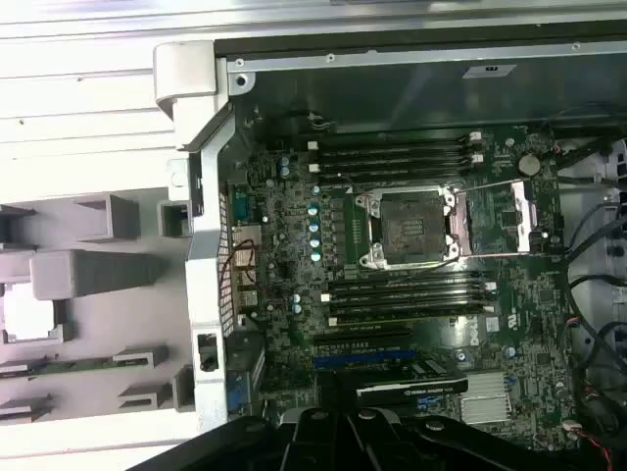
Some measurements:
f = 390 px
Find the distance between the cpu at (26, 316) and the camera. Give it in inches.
Around 13.6 in
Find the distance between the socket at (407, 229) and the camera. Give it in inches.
Around 14.1 in
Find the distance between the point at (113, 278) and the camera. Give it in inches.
Around 11.2 in
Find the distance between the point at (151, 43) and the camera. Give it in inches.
Around 14.9 in
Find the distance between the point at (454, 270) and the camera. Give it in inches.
Around 14.2 in
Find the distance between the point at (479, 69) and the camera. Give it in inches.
Around 9.9 in
